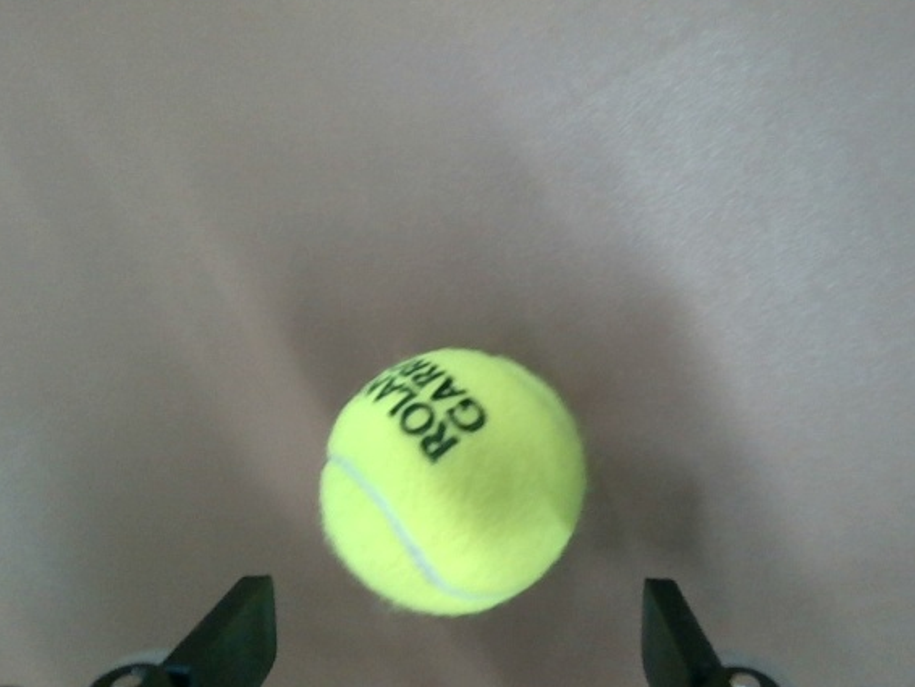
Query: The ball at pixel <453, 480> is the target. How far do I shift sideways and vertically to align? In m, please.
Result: 0.001 left; 0.038 up
